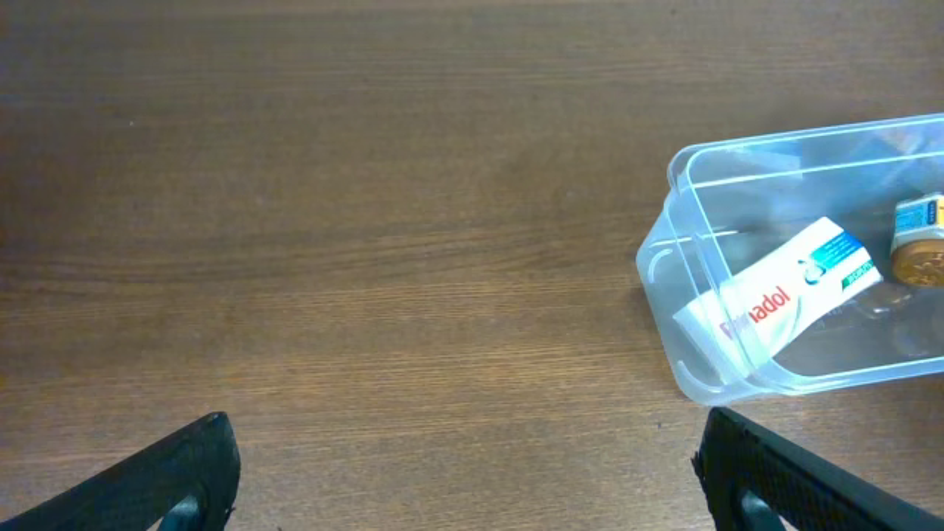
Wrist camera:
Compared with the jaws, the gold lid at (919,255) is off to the right.
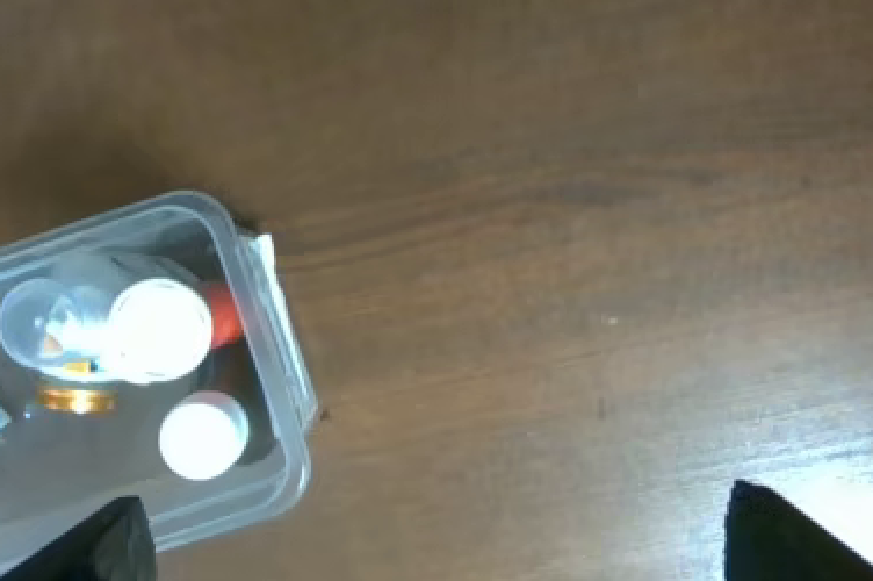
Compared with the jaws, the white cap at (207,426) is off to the left.
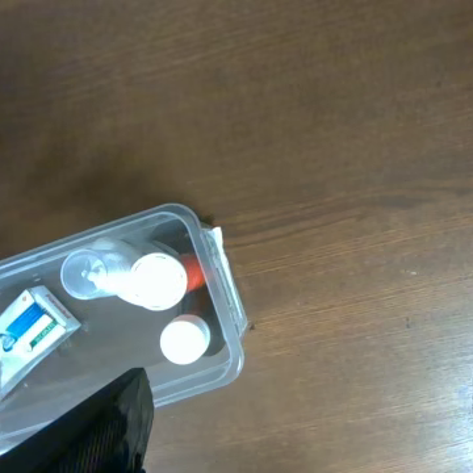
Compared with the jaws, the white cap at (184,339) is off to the left.
